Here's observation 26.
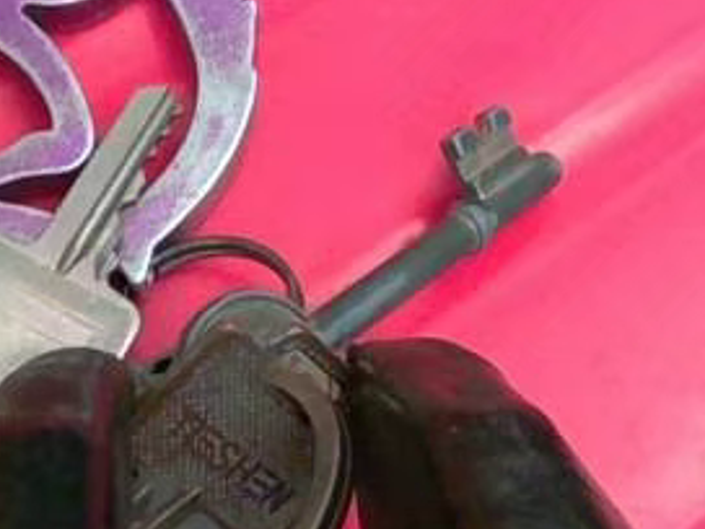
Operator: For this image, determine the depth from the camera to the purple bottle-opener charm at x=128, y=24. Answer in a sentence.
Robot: The camera depth at the purple bottle-opener charm at x=128, y=24 is 14.1 cm.
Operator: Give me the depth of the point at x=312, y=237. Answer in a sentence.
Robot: The point at x=312, y=237 appears at a camera distance of 13.0 cm.
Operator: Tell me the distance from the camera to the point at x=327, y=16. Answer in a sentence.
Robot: Measured from the camera, the point at x=327, y=16 is 14.5 cm away.
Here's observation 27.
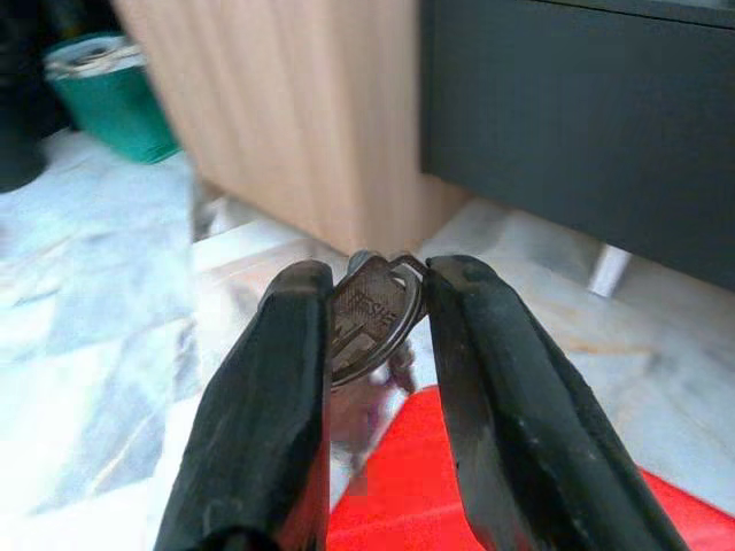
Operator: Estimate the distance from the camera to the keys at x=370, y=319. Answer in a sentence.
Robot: The distance from the camera to the keys at x=370, y=319 is 10.4 cm.
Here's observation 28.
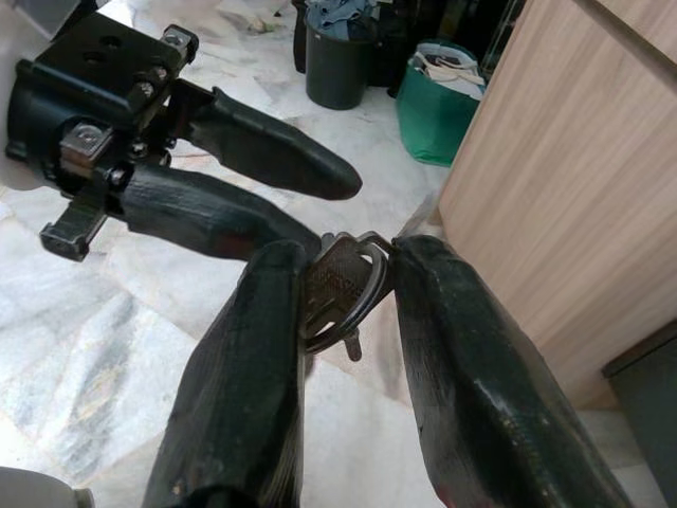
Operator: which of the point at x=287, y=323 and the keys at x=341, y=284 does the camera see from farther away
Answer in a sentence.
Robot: Between the keys at x=341, y=284 and the point at x=287, y=323, the one that lies farther from the camera is the keys at x=341, y=284.
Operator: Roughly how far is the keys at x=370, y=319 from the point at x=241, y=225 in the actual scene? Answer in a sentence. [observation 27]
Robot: In the real scene, the keys at x=370, y=319 and the point at x=241, y=225 are separated by 108.2 cm, point to point.
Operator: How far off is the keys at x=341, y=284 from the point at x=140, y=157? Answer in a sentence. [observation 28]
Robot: Measured point to point, the point at x=140, y=157 and the keys at x=341, y=284 are 7.9 cm apart.
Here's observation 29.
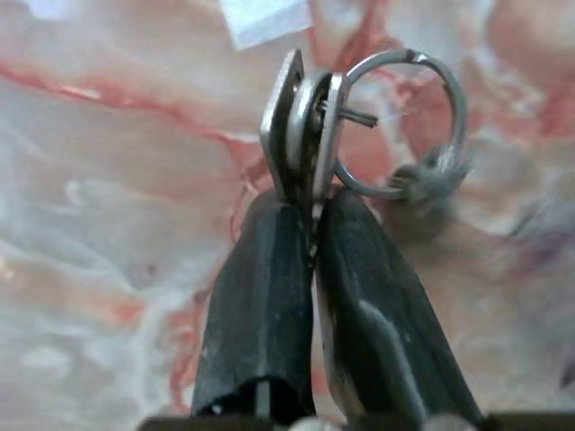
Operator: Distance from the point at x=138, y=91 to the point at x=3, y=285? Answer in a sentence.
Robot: The estimated distance from the point at x=138, y=91 to the point at x=3, y=285 is 13.5 cm.
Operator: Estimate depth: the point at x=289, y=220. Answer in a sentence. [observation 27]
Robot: The z-distance from the camera to the point at x=289, y=220 is 99.0 cm.
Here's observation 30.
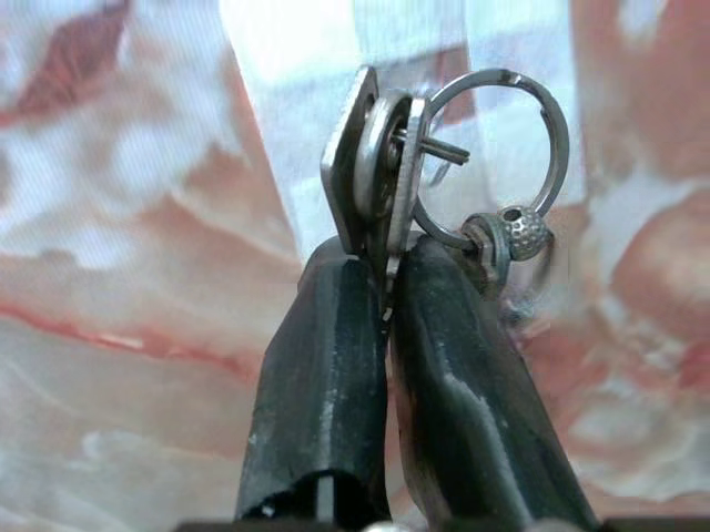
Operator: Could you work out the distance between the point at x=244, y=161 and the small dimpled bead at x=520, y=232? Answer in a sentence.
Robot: In the real scene, the point at x=244, y=161 and the small dimpled bead at x=520, y=232 are separated by 8.4 cm, point to point.
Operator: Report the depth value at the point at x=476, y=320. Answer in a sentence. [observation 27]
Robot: The point at x=476, y=320 has a depth from the camera of 6.9 cm.
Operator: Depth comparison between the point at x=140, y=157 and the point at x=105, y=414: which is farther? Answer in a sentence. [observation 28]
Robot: From the camera's viewpoint, the farther of the point at x=140, y=157 and the point at x=105, y=414 is the point at x=105, y=414.
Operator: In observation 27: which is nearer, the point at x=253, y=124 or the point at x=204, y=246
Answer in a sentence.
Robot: In the comparison between the point at x=253, y=124 and the point at x=204, y=246, the closer to the camera is the point at x=253, y=124.
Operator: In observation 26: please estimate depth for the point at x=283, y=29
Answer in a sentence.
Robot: From where the picture was taken, the point at x=283, y=29 is about 14.4 cm away.
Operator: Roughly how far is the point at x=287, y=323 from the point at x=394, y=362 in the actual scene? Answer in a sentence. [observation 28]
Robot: The point at x=287, y=323 and the point at x=394, y=362 sit about 94.1 cm from each other.
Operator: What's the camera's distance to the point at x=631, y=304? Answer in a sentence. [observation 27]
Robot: The camera sees the point at x=631, y=304 at a depth of 87.2 cm.
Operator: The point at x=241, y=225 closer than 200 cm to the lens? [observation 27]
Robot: yes
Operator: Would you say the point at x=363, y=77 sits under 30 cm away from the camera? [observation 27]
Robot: no
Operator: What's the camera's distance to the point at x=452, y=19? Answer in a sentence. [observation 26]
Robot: From the look of it, the point at x=452, y=19 is 14.7 cm from the camera.
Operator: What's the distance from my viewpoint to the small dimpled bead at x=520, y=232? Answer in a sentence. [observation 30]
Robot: The distance from the camera to the small dimpled bead at x=520, y=232 is 10.6 cm.
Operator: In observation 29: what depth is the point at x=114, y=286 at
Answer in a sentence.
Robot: From the look of it, the point at x=114, y=286 is 21.6 cm from the camera.
